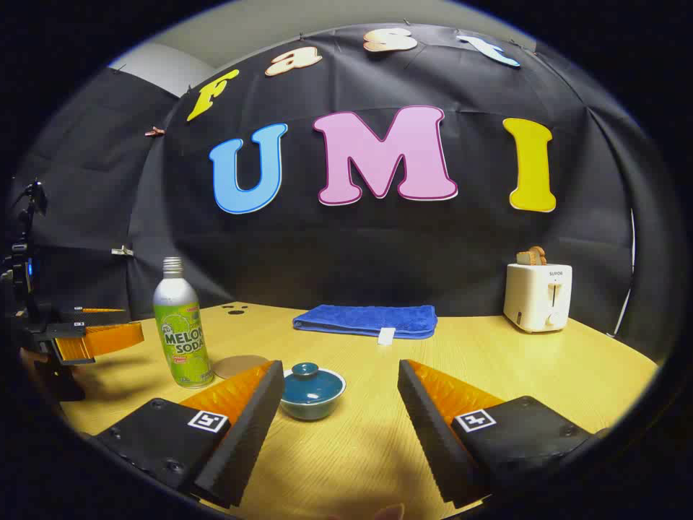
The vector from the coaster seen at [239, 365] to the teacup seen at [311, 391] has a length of 0.195 m.
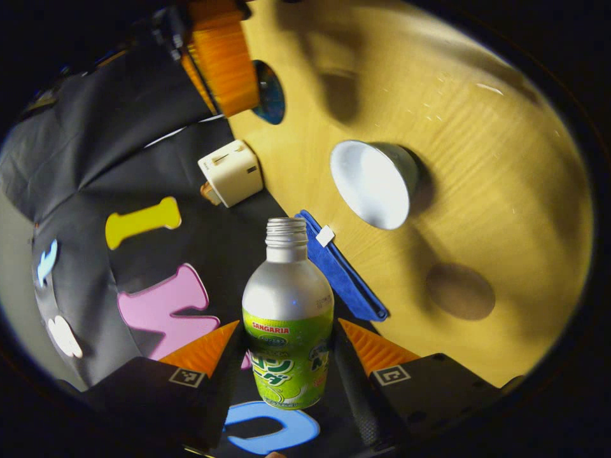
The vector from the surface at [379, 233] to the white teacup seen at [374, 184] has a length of 0.113 m.
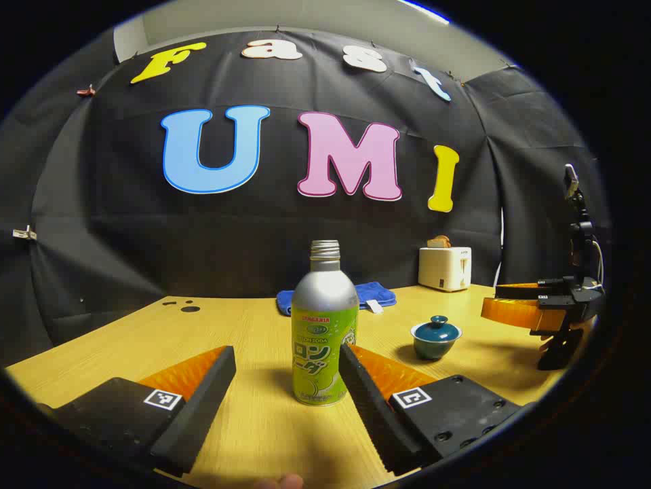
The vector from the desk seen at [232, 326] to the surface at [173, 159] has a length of 0.482 m.
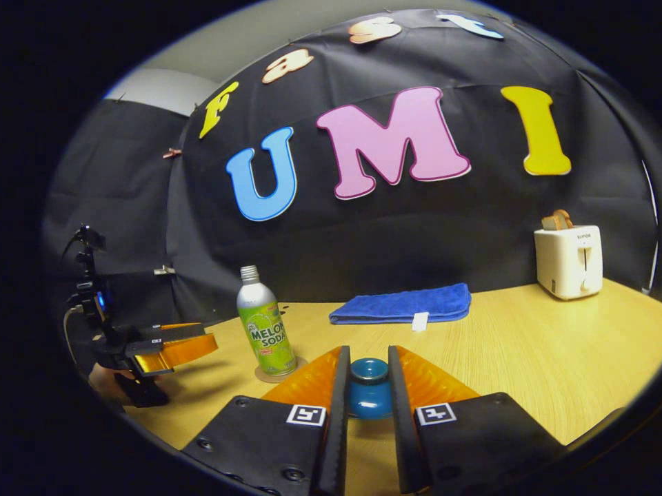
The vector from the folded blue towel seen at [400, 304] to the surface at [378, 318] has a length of 0.075 m.
